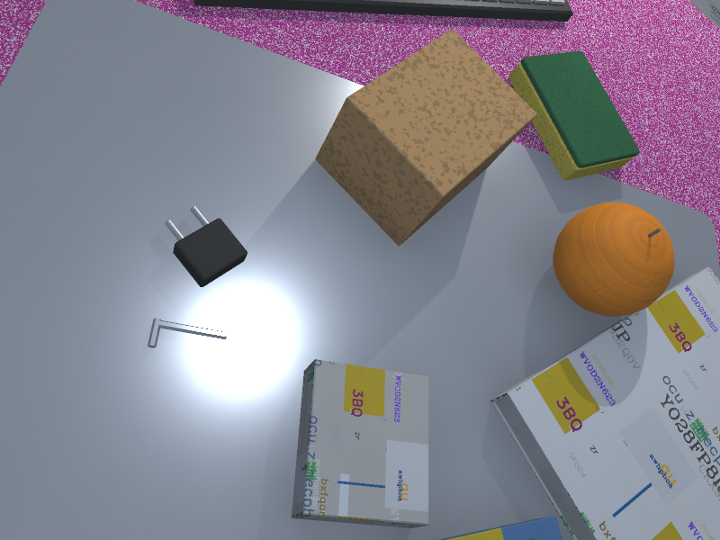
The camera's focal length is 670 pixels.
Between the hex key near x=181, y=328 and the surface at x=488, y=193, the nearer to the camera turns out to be the hex key near x=181, y=328.
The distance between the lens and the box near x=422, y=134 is 42.7 centimetres.
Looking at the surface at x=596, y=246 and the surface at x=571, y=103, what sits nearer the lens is the surface at x=596, y=246.
